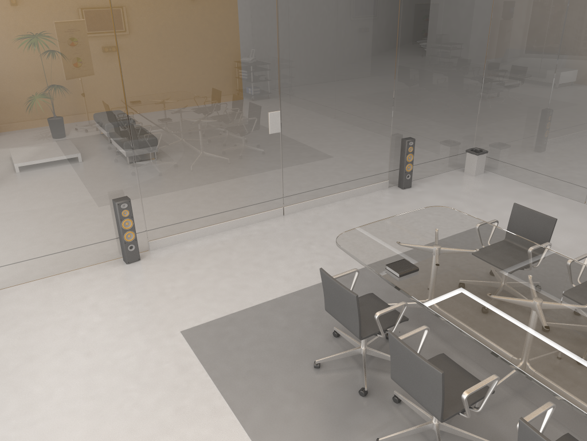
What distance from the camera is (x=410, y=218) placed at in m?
4.54

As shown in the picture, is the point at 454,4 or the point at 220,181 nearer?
the point at 220,181

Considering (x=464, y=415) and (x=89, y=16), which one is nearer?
(x=464, y=415)

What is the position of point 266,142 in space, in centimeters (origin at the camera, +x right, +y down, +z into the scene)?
(-31, -91, 590)

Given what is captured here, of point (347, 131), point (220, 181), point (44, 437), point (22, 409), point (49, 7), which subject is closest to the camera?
point (44, 437)

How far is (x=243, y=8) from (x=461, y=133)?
3.97 meters

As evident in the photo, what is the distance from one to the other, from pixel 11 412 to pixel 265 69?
397 cm

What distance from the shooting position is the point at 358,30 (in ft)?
19.7

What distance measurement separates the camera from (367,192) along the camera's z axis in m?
7.00

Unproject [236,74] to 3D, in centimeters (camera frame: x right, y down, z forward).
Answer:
(-61, -155, 541)

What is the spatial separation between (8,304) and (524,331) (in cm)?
437

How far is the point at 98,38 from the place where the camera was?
461 cm

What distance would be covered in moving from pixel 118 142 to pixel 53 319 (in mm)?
1778

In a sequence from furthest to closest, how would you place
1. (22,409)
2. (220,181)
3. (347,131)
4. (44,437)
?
(347,131) > (220,181) > (22,409) > (44,437)

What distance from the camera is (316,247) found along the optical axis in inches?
221

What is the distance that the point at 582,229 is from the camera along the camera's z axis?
5.88 m

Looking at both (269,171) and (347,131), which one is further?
(347,131)

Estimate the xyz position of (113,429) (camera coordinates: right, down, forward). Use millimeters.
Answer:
(-1189, 1378, 3354)

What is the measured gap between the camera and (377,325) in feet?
11.8

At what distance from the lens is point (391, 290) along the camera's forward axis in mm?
4797

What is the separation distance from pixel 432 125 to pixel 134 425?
5.60m

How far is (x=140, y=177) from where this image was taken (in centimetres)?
526

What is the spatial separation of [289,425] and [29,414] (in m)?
1.79
